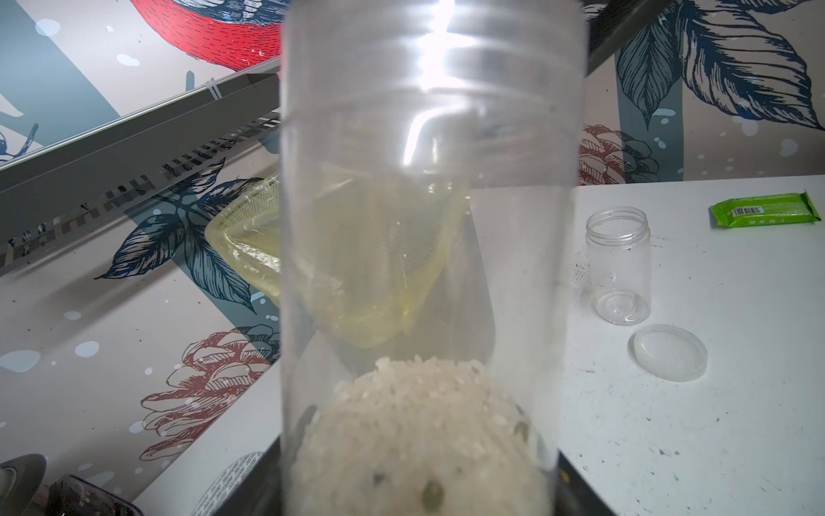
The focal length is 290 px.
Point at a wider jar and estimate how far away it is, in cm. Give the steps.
Pixel: (617, 226)
Opposite edges: (616, 207), (622, 324)
Size in pixels = √((622 - 616)² + (324 - 207)²) = 117 px
Real size ≈ 13.0 cm
Distance = focal length · real size / size in pixels = 290 · 13.0 / 117 = 32.2 cm
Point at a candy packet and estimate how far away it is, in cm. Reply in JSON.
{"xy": [737, 208], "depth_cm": 37.3}
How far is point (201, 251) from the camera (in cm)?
51.2
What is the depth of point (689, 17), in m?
0.395
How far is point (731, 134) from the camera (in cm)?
44.8
